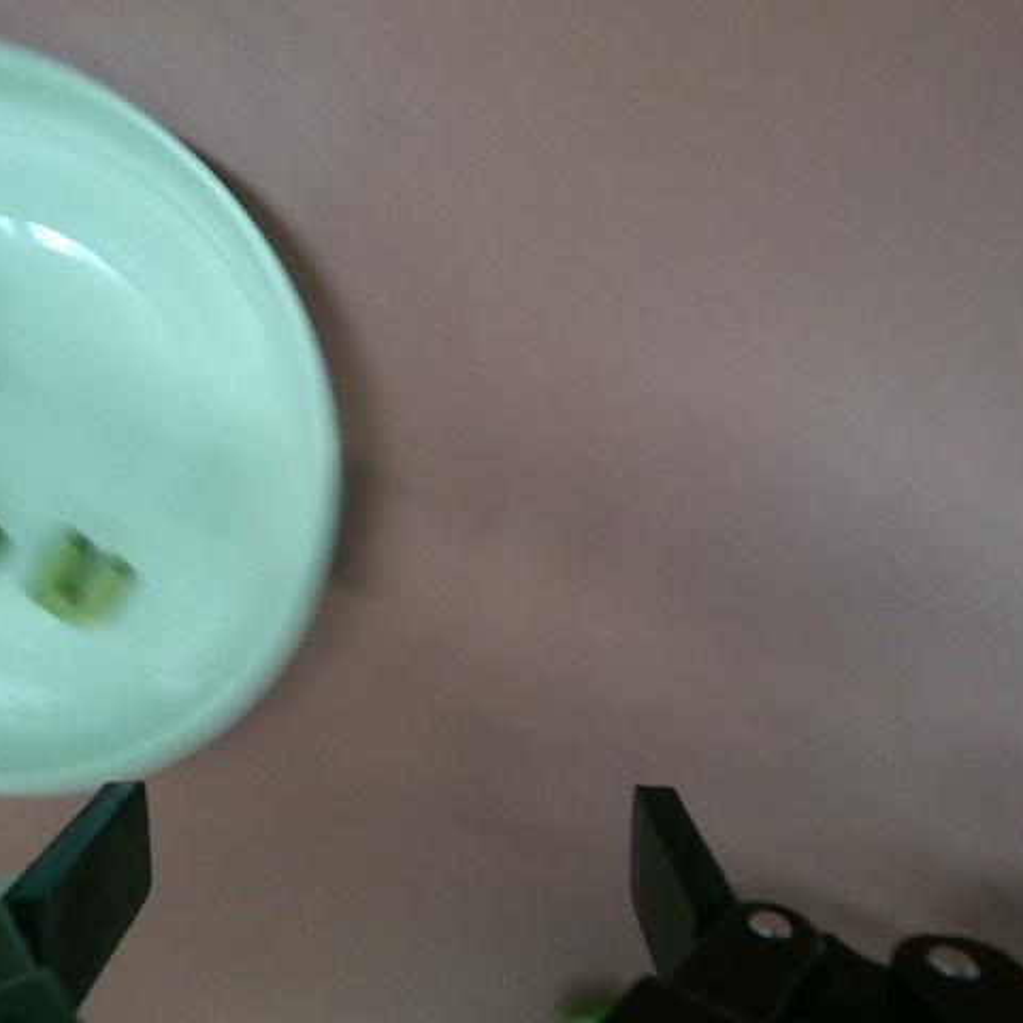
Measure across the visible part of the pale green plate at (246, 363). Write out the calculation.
Actual size ≈ 19.6 cm
Edges: (46, 60), (46, 793)
Size in the image = 793 − 60 = 733 px
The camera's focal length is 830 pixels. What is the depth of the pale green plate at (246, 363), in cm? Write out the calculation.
Distance = focal length × actual size ÷ size in the image = 830 × 19.6 ÷ 733 = 22.2 cm
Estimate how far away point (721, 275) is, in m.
0.227
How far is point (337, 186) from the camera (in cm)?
22.3
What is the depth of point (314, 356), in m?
0.204
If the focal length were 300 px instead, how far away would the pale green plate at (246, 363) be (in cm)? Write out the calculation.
Distance = focal length × actual size ÷ size in the image = 300 × 19.6 ÷ 733 = 8.0 cm
